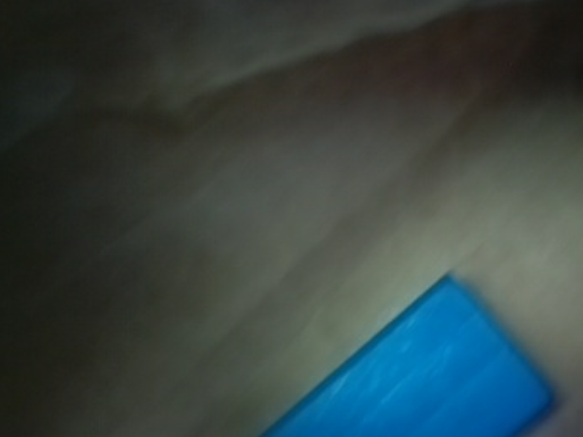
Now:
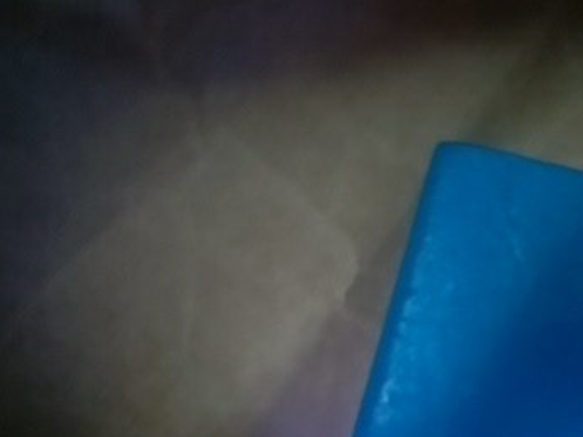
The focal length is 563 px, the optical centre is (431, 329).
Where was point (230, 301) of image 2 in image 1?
[216, 269]
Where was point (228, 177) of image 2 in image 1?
[229, 192]
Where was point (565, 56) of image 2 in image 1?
[447, 160]
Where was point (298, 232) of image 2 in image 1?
[264, 235]
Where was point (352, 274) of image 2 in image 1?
[291, 268]
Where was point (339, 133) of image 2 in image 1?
[300, 179]
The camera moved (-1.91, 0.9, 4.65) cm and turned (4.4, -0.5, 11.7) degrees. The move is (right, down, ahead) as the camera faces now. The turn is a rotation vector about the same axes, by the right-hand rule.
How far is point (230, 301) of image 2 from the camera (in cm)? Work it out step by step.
Match in image 1: (216, 269)
Lens distortion: small
Corrected for the turn = (216, 269) rotated by (-4.4, 0.5, -11.7) degrees = (219, 356)
Parallax in y = 356 − 301 = 55 px
Pixels from centre = 356 − 329 = 27 px
Depth = (focal length × move down − pixels from centre × move ahead) / parallax = (563 × 0.9 − 27 × 4.65) / 55 = (506.7 − 125.55) / 55 = 381.15 / 55 = 6.9 cm
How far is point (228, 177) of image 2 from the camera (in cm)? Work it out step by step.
Match in image 1: (229, 192)
Lens distortion: small
Corrected for the turn = (229, 192) rotated by (-4.4, 0.5, -11.7) degrees = (218, 279)
Parallax in y = 279 − 177 = 102 px
Pixels from centre = 279 − 329 = -50 px
Depth = (focal length × move down − pixels from centre × move ahead) / parallax = (563 × 0.9 − (-50) × 4.65) / 102 = (506.7 − (-232.5)) / 102 = 739.2 / 102 = 7.2 cm
